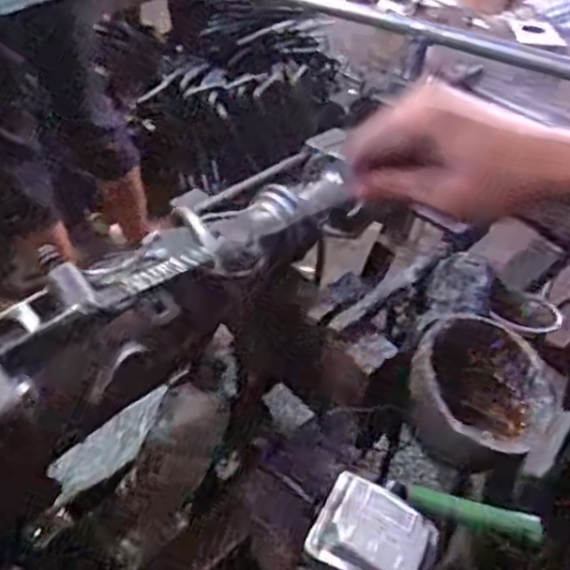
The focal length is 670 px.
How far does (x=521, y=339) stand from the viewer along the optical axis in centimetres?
63.1

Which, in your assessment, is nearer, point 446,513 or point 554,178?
point 554,178

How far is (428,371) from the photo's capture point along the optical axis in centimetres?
59.8

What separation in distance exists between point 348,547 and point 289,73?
1530mm

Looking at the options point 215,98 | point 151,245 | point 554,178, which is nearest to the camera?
point 554,178

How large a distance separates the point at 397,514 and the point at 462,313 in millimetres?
196

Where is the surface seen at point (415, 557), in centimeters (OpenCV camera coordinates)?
(9.6, 19.5, 51.8)

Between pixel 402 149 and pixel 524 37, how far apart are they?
97.26 inches

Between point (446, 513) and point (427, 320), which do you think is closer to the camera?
point (446, 513)

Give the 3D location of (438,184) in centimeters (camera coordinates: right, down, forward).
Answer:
(8.6, -5.8, 37.0)

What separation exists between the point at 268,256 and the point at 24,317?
22.6 cm

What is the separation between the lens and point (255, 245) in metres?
0.610

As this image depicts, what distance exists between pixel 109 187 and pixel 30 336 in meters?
1.360

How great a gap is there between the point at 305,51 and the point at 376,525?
1.498 m

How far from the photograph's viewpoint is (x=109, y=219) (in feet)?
5.668

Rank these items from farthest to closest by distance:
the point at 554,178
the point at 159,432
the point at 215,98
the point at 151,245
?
the point at 215,98
the point at 159,432
the point at 151,245
the point at 554,178

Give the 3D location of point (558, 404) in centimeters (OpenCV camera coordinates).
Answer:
(24.3, 10.2, 61.2)

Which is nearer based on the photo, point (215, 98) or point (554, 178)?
point (554, 178)

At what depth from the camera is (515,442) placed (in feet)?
1.914

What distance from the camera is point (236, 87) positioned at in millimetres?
1658

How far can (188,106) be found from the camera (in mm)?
1693

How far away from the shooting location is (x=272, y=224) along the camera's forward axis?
0.611 m

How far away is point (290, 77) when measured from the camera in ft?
6.019
